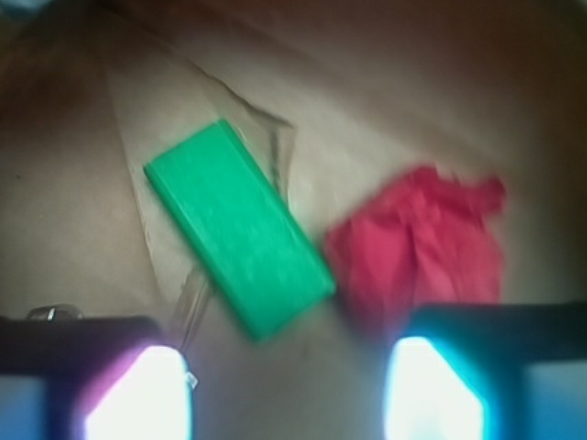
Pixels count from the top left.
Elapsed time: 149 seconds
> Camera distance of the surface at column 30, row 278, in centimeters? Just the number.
13.5
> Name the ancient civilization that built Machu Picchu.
The Inca
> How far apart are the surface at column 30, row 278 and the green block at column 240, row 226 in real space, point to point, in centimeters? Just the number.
6.8
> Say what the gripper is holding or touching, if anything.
Nothing
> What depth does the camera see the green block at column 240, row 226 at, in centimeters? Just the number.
13.7
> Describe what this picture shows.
A green rectangular block and a crumpled red object lie on a brown, cardboard-like surface, with two blurry gripper fingers at the bottom edge.
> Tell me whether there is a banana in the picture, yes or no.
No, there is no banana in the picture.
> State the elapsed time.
The elapsed time is 149 seconds.
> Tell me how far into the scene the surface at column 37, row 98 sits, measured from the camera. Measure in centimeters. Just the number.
13.8
